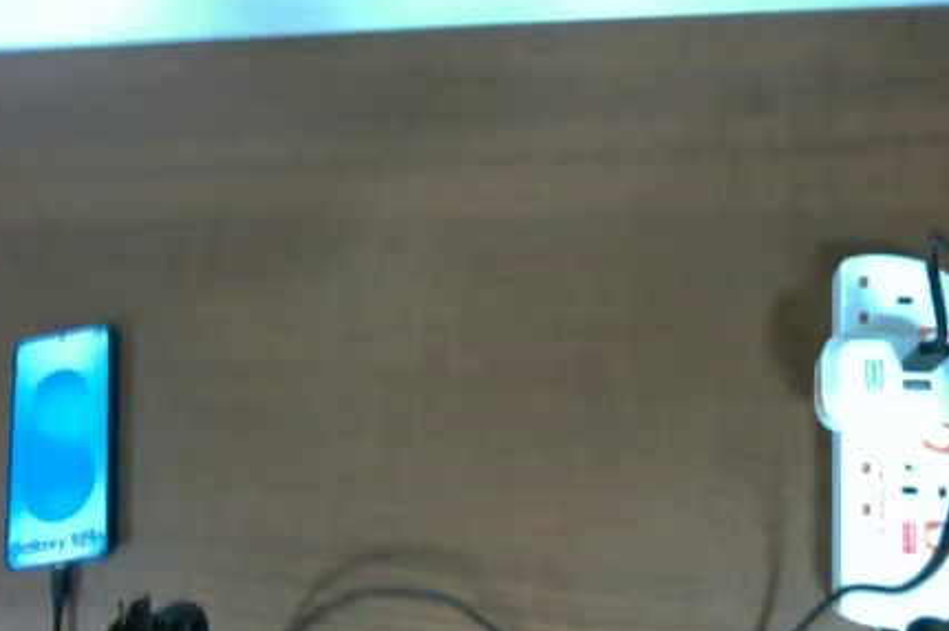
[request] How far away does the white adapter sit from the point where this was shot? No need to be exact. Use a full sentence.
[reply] The photo places the white adapter at a depth of 366 millimetres.
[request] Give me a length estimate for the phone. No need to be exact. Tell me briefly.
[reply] Along its longest axis, the phone measures 159 millimetres.
